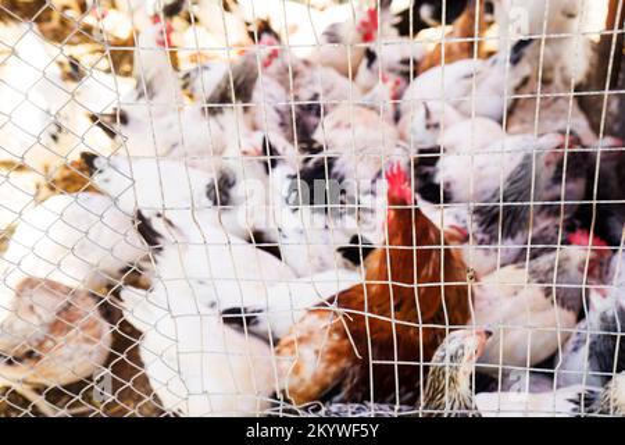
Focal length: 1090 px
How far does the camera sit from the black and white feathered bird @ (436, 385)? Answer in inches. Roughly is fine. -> about 52 inches
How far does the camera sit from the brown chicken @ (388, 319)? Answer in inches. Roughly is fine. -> about 51 inches
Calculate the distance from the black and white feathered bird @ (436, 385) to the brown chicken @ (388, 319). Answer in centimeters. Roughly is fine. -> about 11 centimeters
